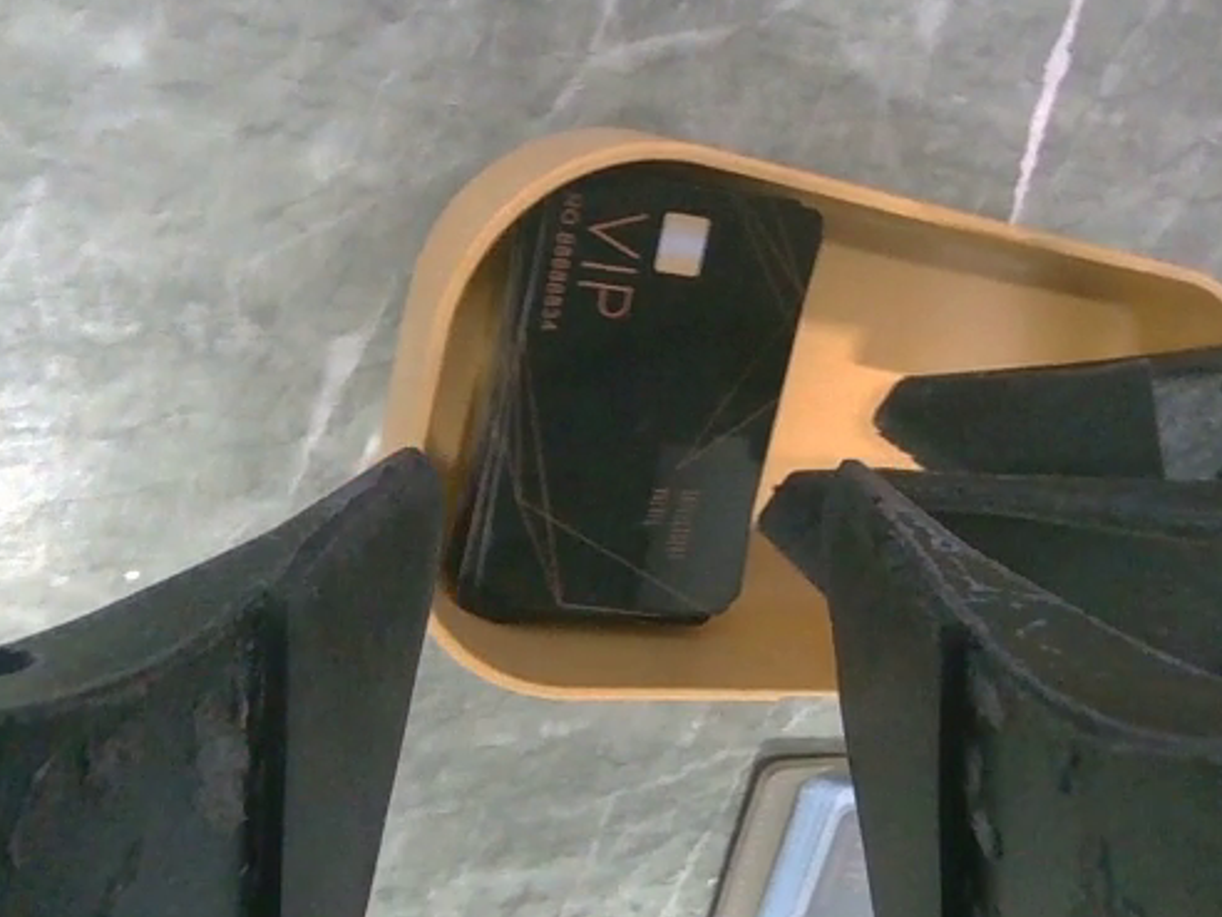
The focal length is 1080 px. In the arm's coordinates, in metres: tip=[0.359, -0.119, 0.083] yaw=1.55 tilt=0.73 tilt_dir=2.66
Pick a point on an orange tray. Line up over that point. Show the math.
Orange tray: at (977, 301)
Going straight down, the gripper lands at: (540, 379)
Offset right in the picture: about 0.113 m
Offset up in the picture: about 0.001 m
Picture right, in the arm's axes = (cos(yaw), sin(yaw)) = (cos(1.55), sin(1.55)) = (0.021, 1.000)
Picture up, in the arm's axes = (-sin(yaw), cos(yaw)) = (-1.000, 0.021)
Move = offset right * picture right + offset up * picture up = 0.113 * (0.021, 1.000) + 0.001 * (-1.000, 0.021) = (0.001, 0.113) m
Goal = tip + move = (0.359, -0.119) + (0.001, 0.113) = (0.360, -0.006) m
Length of the move = sqrt(0.001^2 + 0.113^2) = 0.113 m
Already lined up (within 0.02 m)? 0.113 >= 0.02, so no
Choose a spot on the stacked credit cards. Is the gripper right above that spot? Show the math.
Stacked credit cards: at (632, 388)
Going straight down, the gripper lands at: (540, 379)
Offset right in the picture: about 0.017 m
Offset up in the picture: about -0.004 m
Picture right, in the arm's axes = (cos(yaw), sin(yaw)) = (cos(1.55), sin(1.55)) = (0.021, 1.000)
Picture up, in the arm's axes = (-sin(yaw), cos(yaw)) = (-1.000, 0.021)
Move = offset right * picture right + offset up * picture up = 0.017 * (0.021, 1.000) + (-0.004) * (-1.000, 0.021) = (0.004, 0.017) m
Goal = tip + move = (0.359, -0.119) + (0.004, 0.017) = (0.363, -0.102) m
Length of the move = sqrt(0.004^2 + 0.017^2) = 0.017 m
Lined up (within 0.02 m)? 0.017 < 0.02, so yes
